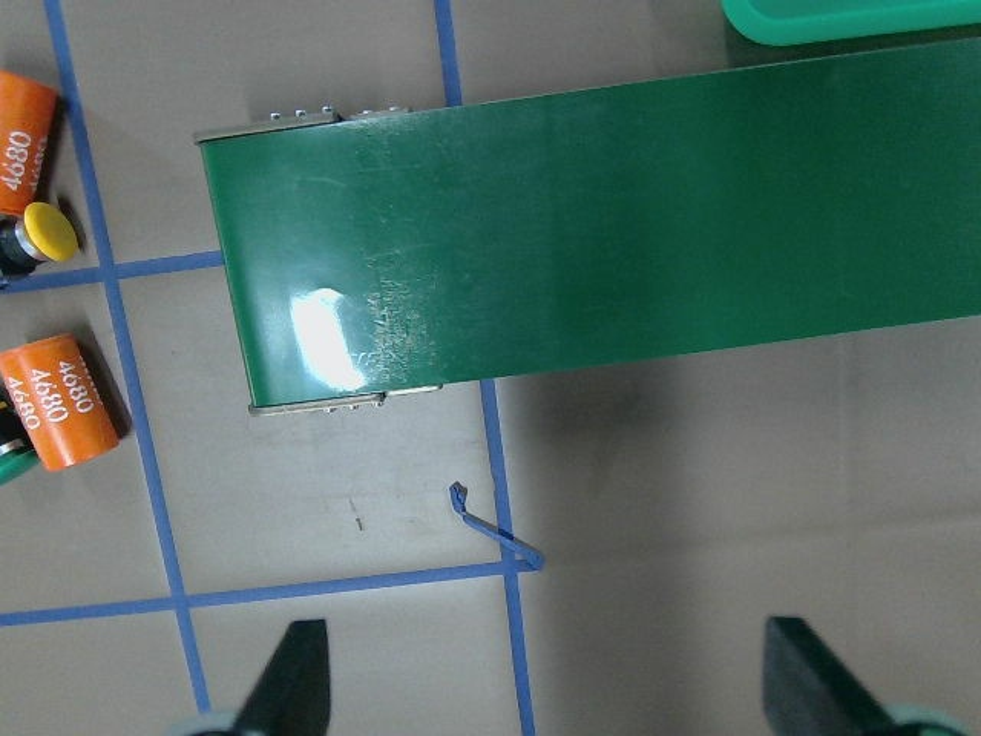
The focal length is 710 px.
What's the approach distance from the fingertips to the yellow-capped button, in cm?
29.3
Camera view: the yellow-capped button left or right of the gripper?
left
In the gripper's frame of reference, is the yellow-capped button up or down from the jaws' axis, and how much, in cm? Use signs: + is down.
-11.2
